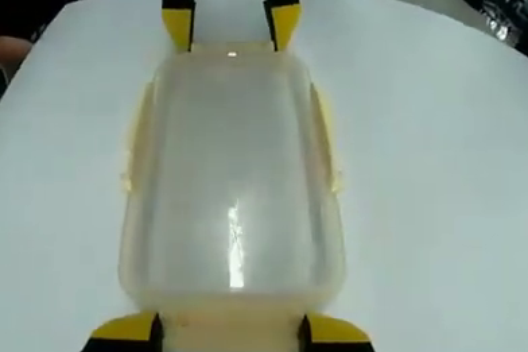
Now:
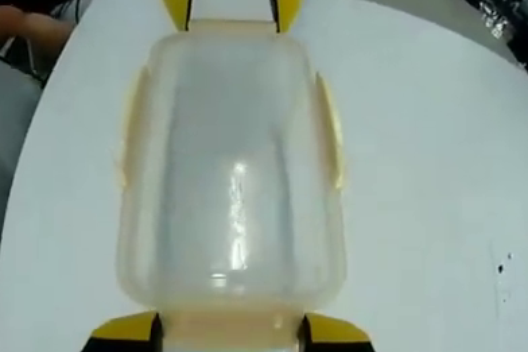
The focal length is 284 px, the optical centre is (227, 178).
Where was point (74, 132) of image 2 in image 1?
[6, 208]
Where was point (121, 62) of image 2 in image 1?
[76, 94]
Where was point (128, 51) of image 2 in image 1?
[88, 77]
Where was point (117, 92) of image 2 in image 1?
[65, 142]
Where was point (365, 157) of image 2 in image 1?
[451, 235]
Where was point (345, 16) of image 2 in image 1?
[386, 19]
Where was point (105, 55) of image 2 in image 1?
[58, 85]
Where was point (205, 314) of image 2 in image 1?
moved
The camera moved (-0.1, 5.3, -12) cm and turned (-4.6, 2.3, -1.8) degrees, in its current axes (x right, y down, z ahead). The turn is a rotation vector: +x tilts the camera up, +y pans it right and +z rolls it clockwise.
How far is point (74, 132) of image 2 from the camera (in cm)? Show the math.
In image 1: (6, 208)
Lens distortion: too large to triangulate
Estimated depth: about 27.3 cm
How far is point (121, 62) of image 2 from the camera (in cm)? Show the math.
In image 1: (76, 94)
Lens distortion: too large to triangulate
Estimated depth: about 31.7 cm
